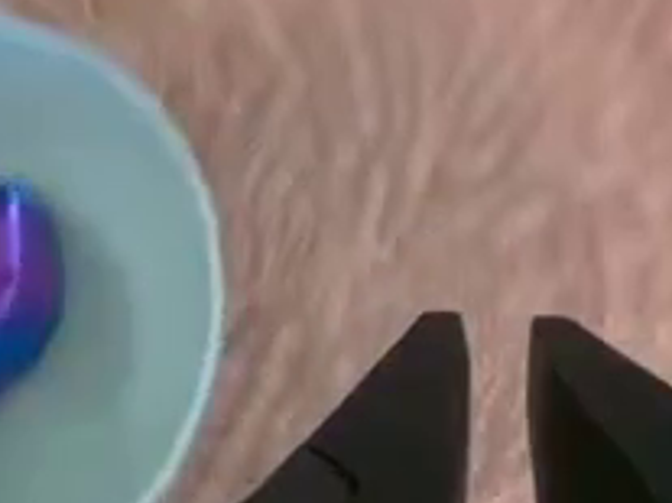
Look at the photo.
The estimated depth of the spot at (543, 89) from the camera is 32.5 cm.
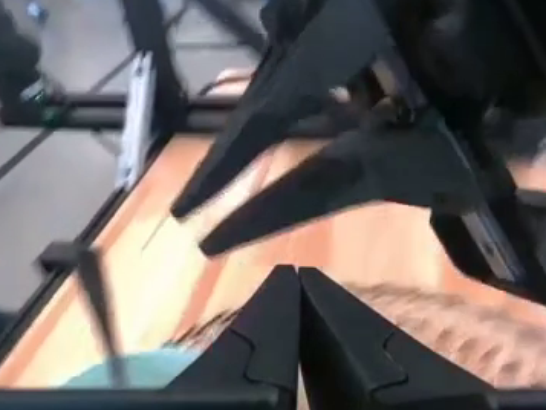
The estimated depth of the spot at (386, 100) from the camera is 15.0 cm.
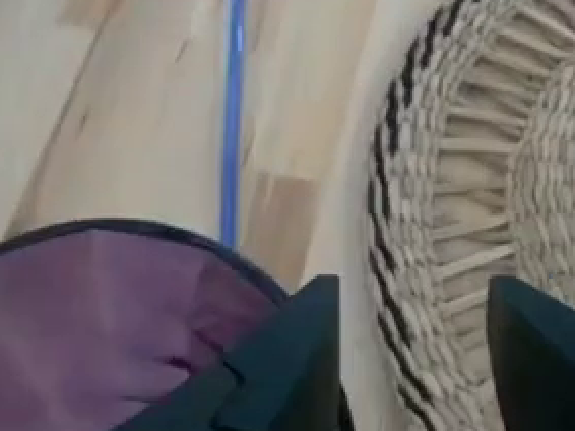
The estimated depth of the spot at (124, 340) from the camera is 28.1 cm.
